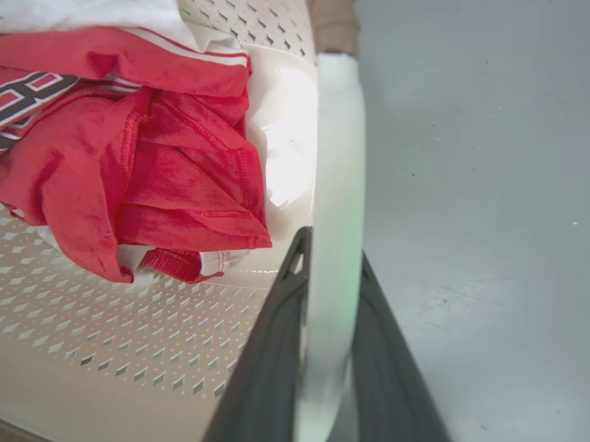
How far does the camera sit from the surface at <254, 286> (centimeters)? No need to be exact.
approx. 27 cm

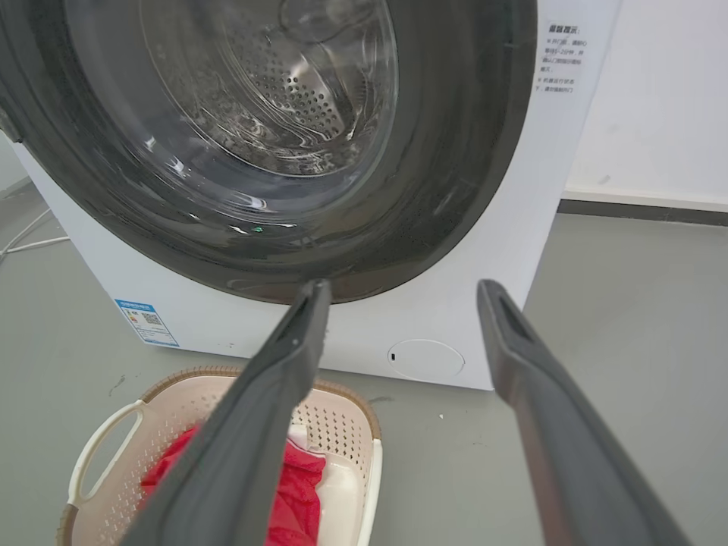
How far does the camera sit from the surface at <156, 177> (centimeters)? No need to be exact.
approx. 42 cm

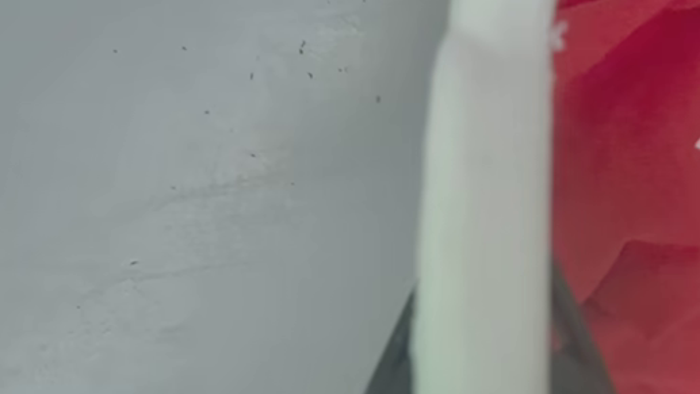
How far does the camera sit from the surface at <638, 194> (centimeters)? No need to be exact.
approx. 14 cm

